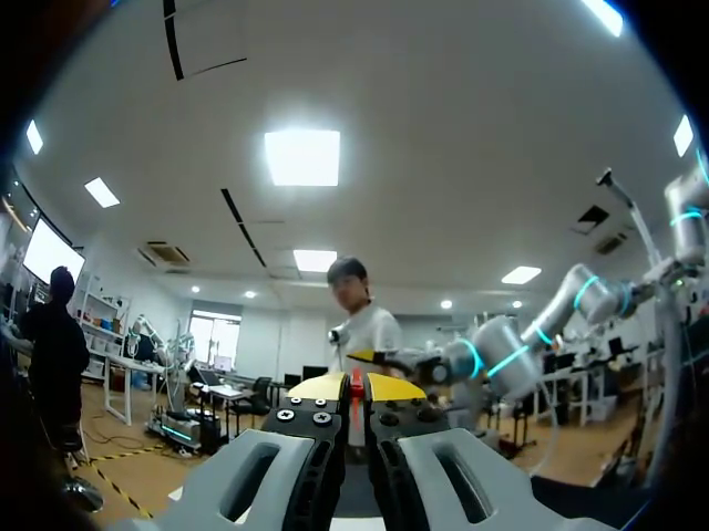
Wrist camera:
I wonder if the spot at pixel (x=481, y=299) is further away from the camera than the spot at pixel (x=393, y=195).
A) No B) Yes
Answer: B
Please give distance of the spot at pixel (x=481, y=299) from the spot at pixel (x=187, y=235).
A) 27.5 feet B) 17.7 feet
Answer: B
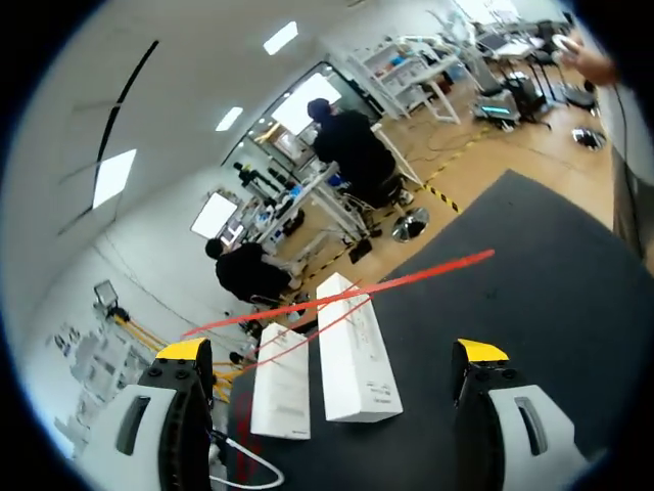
I wonder if the spot at pixel (x=175, y=267) is further away from the camera than the white blocks @ (x=353, y=349).
A) Yes B) No
Answer: A
Please give distance of the white blocks @ (x=353, y=349) from the spot at pixel (x=286, y=243).
A) 6.5 feet B) 12.0 feet
Answer: B
